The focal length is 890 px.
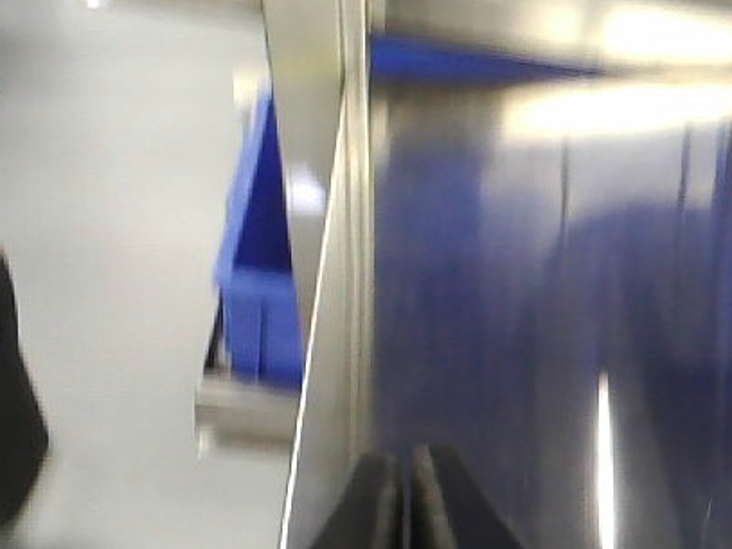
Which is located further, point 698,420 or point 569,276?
point 569,276

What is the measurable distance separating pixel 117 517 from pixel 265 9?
877 mm

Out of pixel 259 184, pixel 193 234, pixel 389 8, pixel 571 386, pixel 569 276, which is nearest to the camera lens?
pixel 571 386

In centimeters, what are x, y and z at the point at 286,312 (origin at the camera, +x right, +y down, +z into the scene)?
(-8.6, 4.2, 97.5)

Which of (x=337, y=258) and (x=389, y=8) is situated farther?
(x=389, y=8)

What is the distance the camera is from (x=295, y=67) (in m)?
0.570

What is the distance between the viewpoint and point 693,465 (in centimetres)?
34.8

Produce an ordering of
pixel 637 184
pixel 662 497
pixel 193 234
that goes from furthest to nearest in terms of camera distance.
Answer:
pixel 193 234, pixel 637 184, pixel 662 497

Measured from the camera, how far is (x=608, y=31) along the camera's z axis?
0.563 metres

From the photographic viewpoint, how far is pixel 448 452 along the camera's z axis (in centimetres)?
11.4

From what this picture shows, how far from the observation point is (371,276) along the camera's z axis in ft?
1.413

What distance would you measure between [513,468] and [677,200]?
202 millimetres

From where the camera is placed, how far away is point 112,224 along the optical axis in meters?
1.612

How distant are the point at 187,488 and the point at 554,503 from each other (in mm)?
989

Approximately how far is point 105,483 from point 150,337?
25.8 cm

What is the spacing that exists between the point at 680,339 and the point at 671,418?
4.7 centimetres

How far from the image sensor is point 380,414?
36.8 cm

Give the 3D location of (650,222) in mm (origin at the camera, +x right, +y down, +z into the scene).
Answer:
(148, -27, 458)

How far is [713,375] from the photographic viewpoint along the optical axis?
381 millimetres

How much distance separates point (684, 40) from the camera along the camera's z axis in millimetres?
567

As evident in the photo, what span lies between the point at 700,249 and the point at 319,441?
0.220 metres

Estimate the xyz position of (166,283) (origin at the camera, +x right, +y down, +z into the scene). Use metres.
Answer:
(-0.334, 0.016, 1.505)
